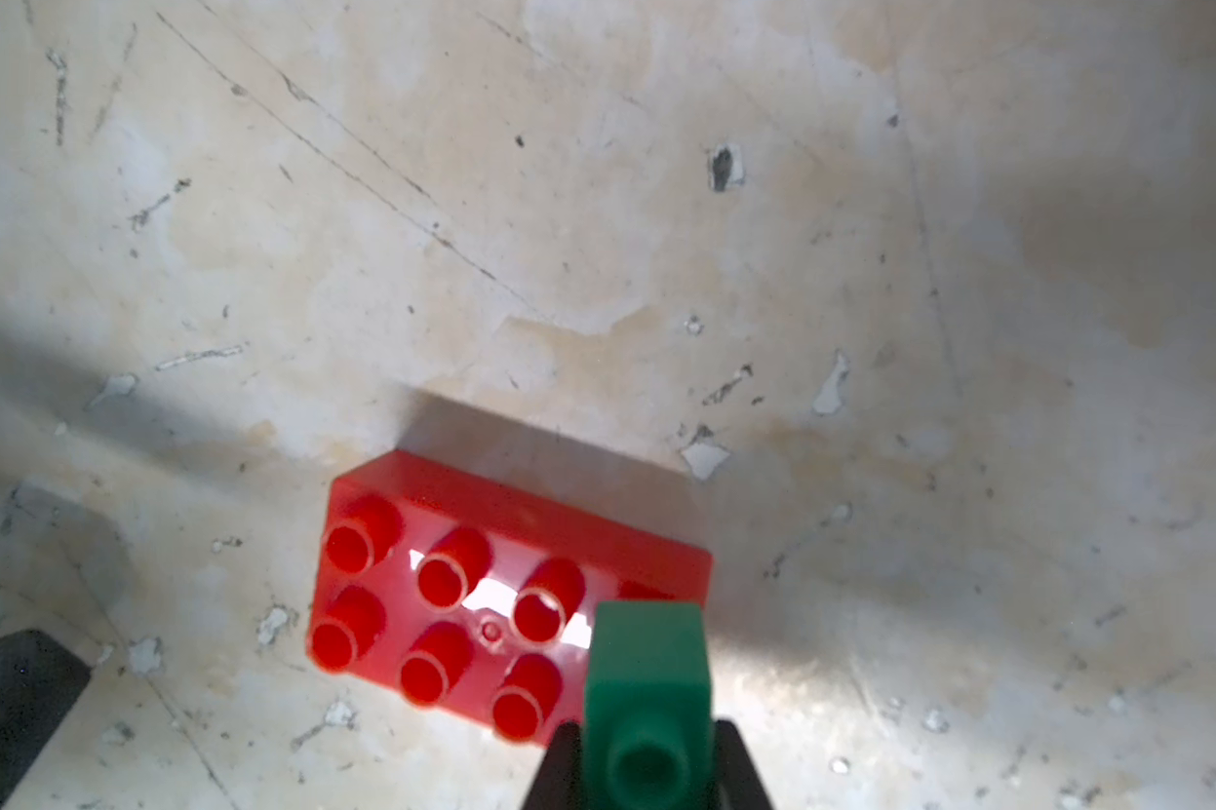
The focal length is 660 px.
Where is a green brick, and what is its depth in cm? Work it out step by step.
Position in the image: (646, 680)
Opposite edges: (582, 771), (712, 771)
Span in pixels = 712 - 582 = 130 px
True span: about 1.5 cm
Distance = focal length * true span / span in pixels = 660 * 1.5 / 130 = 7.6 cm
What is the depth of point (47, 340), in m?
0.135
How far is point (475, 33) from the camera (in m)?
0.111
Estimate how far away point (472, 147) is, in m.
0.114
